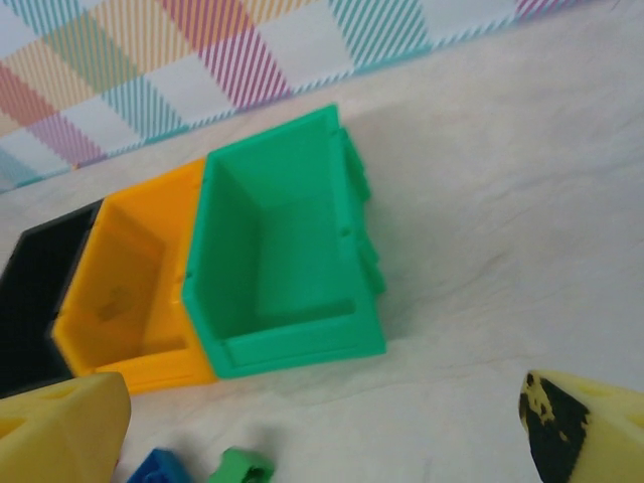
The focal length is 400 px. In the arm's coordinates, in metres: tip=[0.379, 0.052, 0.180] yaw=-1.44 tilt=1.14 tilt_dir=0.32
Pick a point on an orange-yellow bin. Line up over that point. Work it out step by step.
Orange-yellow bin: pixel (122, 322)
Where the gripper would land: (441, 473)
Offset right in the picture ≈ -0.245 m
Offset up in the picture ≈ 0.122 m
Picture right, in the arm's axes = (cos(yaw), sin(yaw)) = (cos(-1.44), sin(-1.44)) = (0.130, -0.991)
Picture up, in the arm's axes = (-sin(yaw), cos(yaw)) = (0.991, 0.130)
Move = offset right × picture right + offset up × picture up = -0.245 × (0.130, -0.991) + 0.122 × (0.991, 0.130) = (0.089, 0.259) m
Goal = tip + move = (0.379, 0.052) + (0.089, 0.259) = (0.468, 0.311) m
Length of the move = √(0.089² + 0.259²) = 0.274 m
Lined up before the move (within 0.02 m)? 0.274 ≥ 0.02, so no
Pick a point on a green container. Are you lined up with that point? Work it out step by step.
Green container: pixel (283, 284)
Where the gripper would land: (441, 473)
Offset right in the picture ≈ -0.101 m
Offset up in the picture ≈ 0.141 m
Picture right, in the arm's axes = (cos(yaw), sin(yaw)) = (cos(-1.44), sin(-1.44)) = (0.130, -0.991)
Picture up, in the arm's axes = (-sin(yaw), cos(yaw)) = (0.991, 0.130)
Move = offset right × picture right + offset up × picture up = -0.101 × (0.130, -0.991) + 0.141 × (0.991, 0.130) = (0.127, 0.118) m
Goal = tip + move = (0.379, 0.052) + (0.127, 0.118) = (0.506, 0.170) m
Length of the move = √(0.127² + 0.118²) = 0.173 m
Lined up (within 0.02 m)? 0.173 ≥ 0.02, so no
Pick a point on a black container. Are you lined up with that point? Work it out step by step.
Black container: pixel (41, 266)
Where the gripper would land: (441, 473)
Offset right in the picture ≈ -0.359 m
Offset up in the picture ≈ 0.197 m
Picture right, in the arm's axes = (cos(yaw), sin(yaw)) = (cos(-1.44), sin(-1.44)) = (0.130, -0.991)
Picture up, in the arm's axes = (-sin(yaw), cos(yaw)) = (0.991, 0.130)
Move = offset right × picture right + offset up × picture up = -0.359 × (0.130, -0.991) + 0.197 × (0.991, 0.130) = (0.149, 0.381) m
Goal = tip + move = (0.379, 0.052) + (0.149, 0.381) = (0.528, 0.433) m
Length of the move = √(0.149² + 0.381²) = 0.409 m
Lined up (within 0.02 m)? 0.409 ≥ 0.02, so no
